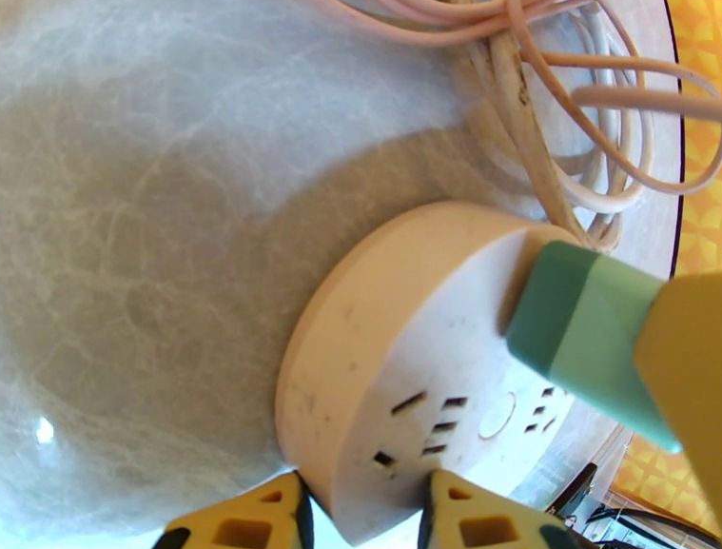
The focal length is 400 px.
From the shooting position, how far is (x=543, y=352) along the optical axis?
6.9 centimetres

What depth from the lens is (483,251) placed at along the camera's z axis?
6.9 centimetres

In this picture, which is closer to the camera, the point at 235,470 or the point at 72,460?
the point at 72,460

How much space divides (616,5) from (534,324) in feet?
0.598

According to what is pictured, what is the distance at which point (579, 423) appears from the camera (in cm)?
21.8

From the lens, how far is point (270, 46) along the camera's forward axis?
6.2cm

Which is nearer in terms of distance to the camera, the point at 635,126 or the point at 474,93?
the point at 474,93

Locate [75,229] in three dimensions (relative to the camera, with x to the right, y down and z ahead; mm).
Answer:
(-47, -8, 52)

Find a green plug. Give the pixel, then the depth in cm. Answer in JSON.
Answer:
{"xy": [582, 333], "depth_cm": 6.3}

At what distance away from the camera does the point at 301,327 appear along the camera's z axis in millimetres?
79

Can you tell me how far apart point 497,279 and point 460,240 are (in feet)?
0.034

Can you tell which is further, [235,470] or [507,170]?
[507,170]

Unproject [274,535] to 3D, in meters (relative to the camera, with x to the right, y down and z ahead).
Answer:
(-0.016, 0.048, 0.061)

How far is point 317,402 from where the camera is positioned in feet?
0.233

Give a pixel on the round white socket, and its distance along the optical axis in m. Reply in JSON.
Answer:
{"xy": [420, 362], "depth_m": 0.069}

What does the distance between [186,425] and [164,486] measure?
0.019 m

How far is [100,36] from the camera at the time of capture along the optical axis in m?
0.044

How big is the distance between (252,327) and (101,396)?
3.4 centimetres

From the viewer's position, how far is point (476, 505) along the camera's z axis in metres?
0.070
